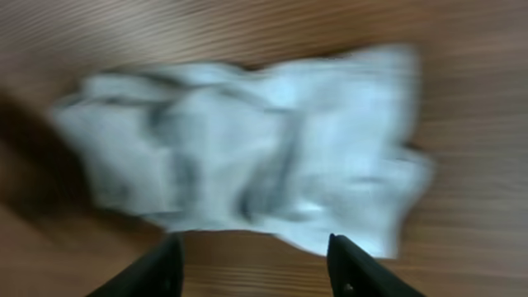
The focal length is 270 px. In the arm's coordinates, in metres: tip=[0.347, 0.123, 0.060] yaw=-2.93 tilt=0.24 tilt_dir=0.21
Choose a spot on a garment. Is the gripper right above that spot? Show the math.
Garment: pixel (223, 148)
Going straight down, the gripper lands at: (288, 164)
Error right in the picture: about -0.038 m
Error up in the picture: about 0.007 m
Picture right, in the arm's axes = (cos(yaw), sin(yaw)) = (cos(-2.93), sin(-2.93)) = (-0.978, -0.210)
Picture up, in the arm's axes = (-sin(yaw), cos(yaw)) = (0.210, -0.978)
Move = error right * picture right + error up * picture up = -0.038 * (-0.978, -0.210) + 0.007 * (0.210, -0.978) = (0.039, 0.001) m
New position = tip + move = (0.347, 0.123) + (0.039, 0.001) = (0.386, 0.124) m
Distance to move = sqrt(0.039^2 + 0.001^2) = 0.039 m
Lined up (within 0.02 m)? 0.039 >= 0.02, so no
